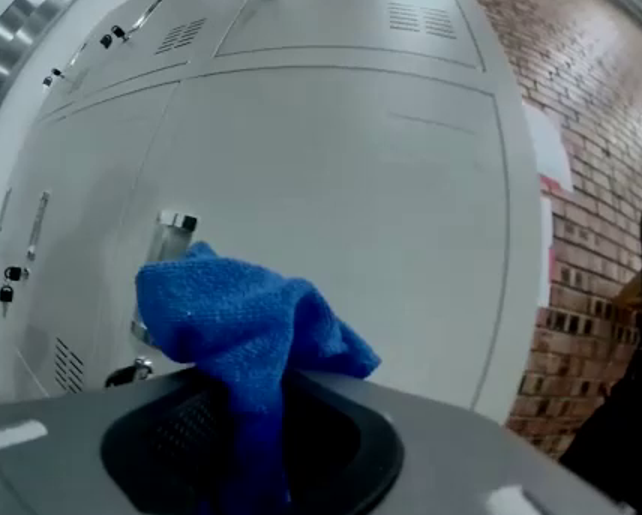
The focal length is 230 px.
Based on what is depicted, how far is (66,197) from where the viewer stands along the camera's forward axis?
0.536ft

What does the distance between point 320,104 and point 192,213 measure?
12.7 cm

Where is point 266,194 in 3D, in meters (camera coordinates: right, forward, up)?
(-0.035, 0.144, 0.042)

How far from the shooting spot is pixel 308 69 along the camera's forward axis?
15.8 cm

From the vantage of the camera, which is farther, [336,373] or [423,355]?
[423,355]

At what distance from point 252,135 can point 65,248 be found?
0.251 meters

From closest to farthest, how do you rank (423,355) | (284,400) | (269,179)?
1. (284,400)
2. (423,355)
3. (269,179)

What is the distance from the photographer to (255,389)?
2.77 inches

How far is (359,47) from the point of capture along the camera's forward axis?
0.523 feet

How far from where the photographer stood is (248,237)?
140 mm

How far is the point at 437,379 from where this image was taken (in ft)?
0.399

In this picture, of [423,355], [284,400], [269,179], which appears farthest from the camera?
[269,179]

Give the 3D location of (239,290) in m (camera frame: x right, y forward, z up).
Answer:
(-0.029, 0.078, -0.012)

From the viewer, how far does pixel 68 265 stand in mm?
150

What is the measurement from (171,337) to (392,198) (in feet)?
0.445

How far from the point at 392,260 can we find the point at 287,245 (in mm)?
62

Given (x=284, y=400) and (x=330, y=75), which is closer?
(x=284, y=400)

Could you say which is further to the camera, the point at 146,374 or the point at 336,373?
the point at 146,374

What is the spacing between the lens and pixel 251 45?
0.554ft

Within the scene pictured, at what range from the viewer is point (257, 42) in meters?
0.169

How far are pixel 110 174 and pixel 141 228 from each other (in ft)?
0.303

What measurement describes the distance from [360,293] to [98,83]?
484mm

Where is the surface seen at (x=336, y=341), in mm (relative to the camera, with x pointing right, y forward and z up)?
(7, 93, -34)
